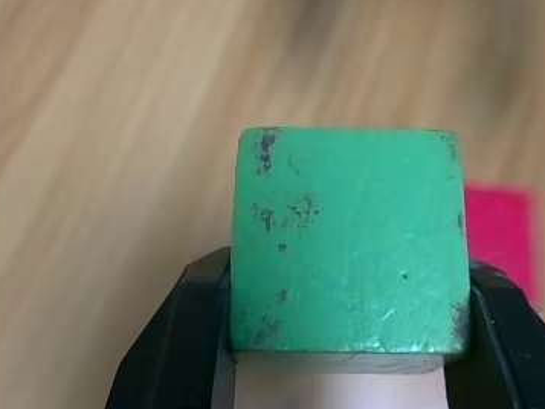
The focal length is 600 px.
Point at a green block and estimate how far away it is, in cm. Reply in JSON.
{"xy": [348, 241], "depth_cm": 10.1}
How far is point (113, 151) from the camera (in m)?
0.230
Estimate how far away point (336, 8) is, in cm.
25.9
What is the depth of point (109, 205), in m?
0.222
